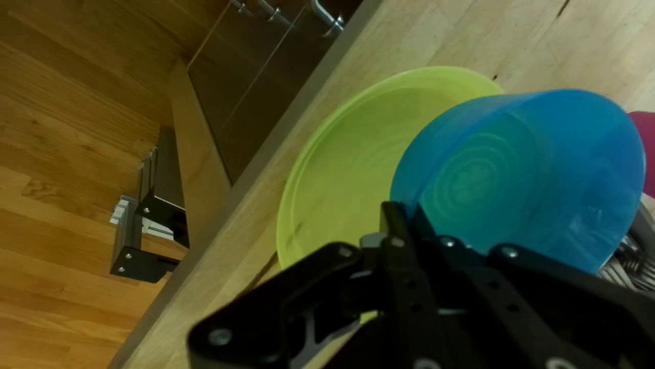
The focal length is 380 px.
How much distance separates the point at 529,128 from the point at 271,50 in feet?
1.02

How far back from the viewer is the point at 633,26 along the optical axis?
0.28 metres

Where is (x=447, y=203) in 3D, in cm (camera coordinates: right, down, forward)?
(6.5, 1.0, 20.8)

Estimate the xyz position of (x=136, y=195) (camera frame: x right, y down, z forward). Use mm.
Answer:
(-560, 26, 1089)

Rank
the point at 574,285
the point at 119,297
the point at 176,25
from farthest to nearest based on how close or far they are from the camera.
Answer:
the point at 119,297, the point at 176,25, the point at 574,285

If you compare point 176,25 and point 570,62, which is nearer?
point 570,62

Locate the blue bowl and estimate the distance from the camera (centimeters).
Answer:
[532, 175], 20.1 centimeters

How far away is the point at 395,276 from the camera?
10.0cm

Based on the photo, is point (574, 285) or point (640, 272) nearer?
point (574, 285)

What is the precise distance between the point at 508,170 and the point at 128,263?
3.027 feet

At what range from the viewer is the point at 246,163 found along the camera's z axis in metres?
0.31

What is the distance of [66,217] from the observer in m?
1.05

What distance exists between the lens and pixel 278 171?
216 millimetres

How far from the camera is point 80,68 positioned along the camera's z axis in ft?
2.98

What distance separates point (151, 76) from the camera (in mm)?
972

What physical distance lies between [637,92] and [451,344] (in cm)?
34.8

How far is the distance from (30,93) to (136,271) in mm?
493

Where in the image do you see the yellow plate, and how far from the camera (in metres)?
(334,189), 0.237 metres

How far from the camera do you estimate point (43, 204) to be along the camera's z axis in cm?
100.9
